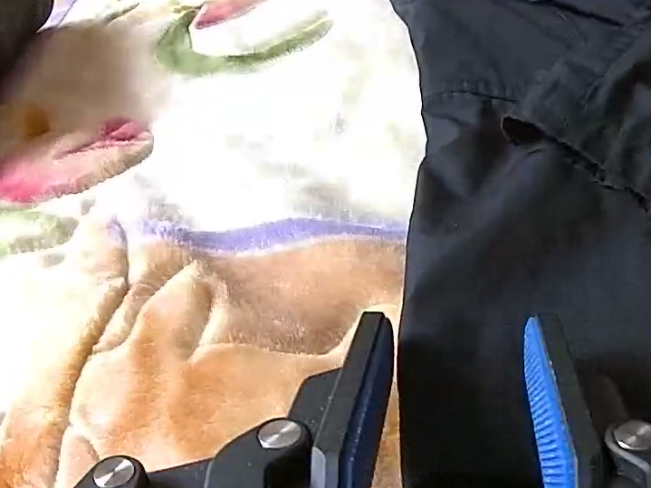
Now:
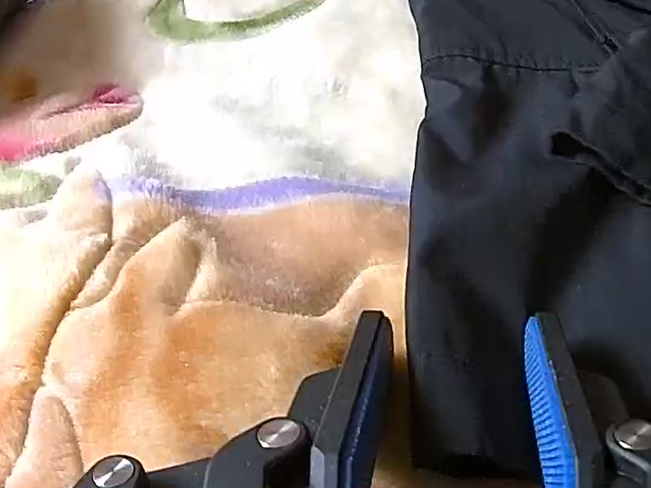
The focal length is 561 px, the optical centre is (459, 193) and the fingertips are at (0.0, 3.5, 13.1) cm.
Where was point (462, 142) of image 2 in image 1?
[459, 179]
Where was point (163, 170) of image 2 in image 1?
[174, 211]
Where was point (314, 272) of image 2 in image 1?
[318, 312]
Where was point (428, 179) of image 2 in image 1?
[426, 215]
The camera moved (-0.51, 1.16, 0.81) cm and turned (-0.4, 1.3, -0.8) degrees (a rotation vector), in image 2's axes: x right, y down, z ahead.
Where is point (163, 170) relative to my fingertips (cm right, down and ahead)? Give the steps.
Match in image 1: (174, 211)
Lens distortion: too large to triangulate
Estimated depth ≈ 17.1 cm
Right of the camera ≈ -10.0 cm
Down from the camera ≈ -0.8 cm
From the fingertips = (right, down, depth) − fingertips = (-10.0, -0.8, 17.1) − (0.0, 3.5, 13.1) = (-10.0, -4.3, 4.0) cm
Would closing now pinch that exact spot? no
